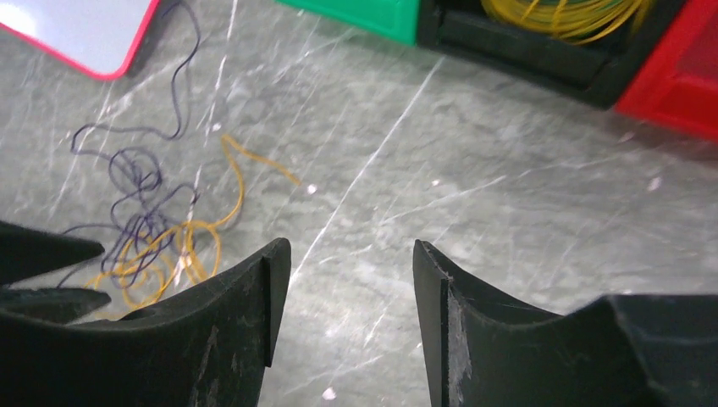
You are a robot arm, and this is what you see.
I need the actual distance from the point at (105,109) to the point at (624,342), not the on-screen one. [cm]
About 46.7 cm.

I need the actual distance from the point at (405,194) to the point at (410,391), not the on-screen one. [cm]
About 14.1 cm.

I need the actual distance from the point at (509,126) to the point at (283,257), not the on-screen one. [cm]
About 17.9 cm.

